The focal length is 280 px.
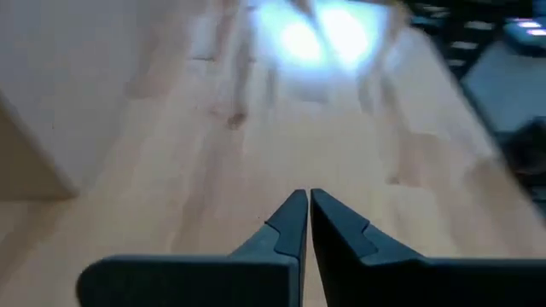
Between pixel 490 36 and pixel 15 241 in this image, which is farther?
pixel 490 36

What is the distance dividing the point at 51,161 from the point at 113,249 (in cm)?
7.0

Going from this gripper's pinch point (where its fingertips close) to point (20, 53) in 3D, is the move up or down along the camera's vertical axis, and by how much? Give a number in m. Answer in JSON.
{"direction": "up", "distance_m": 0.075}

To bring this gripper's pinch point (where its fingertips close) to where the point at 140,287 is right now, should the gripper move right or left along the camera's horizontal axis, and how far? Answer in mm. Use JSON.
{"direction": "left", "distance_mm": 28}

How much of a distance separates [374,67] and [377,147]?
0.509 feet

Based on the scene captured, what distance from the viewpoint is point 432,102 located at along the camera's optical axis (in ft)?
1.138

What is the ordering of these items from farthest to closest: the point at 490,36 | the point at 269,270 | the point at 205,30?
the point at 490,36 → the point at 205,30 → the point at 269,270

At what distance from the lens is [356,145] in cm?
28.0

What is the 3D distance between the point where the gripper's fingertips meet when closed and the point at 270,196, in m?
0.122

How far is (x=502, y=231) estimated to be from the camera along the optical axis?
23.7 cm

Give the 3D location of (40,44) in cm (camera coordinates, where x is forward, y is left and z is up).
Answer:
(16.2, 13.9, 6.6)

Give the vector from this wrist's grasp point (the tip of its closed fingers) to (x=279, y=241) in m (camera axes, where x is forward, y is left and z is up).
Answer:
(-0.044, 0.009, -0.001)

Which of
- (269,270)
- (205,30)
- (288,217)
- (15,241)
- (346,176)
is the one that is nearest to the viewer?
(269,270)

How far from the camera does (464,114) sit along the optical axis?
0.340 meters

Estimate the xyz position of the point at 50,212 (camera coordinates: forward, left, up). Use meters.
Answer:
(0.197, 0.162, -0.040)

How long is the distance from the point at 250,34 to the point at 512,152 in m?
0.346

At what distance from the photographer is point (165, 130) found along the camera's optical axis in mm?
260

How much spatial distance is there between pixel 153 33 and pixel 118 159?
0.213 metres

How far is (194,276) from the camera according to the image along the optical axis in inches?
1.40

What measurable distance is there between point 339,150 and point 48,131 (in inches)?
9.04

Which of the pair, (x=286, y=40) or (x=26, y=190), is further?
(x=286, y=40)

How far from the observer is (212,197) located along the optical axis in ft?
0.731

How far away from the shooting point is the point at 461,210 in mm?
246

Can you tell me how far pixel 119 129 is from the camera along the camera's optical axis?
254 millimetres

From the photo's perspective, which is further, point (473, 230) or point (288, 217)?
point (473, 230)

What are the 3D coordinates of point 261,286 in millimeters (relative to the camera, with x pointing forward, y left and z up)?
(36, 2, -17)

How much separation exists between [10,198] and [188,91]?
17.3 cm
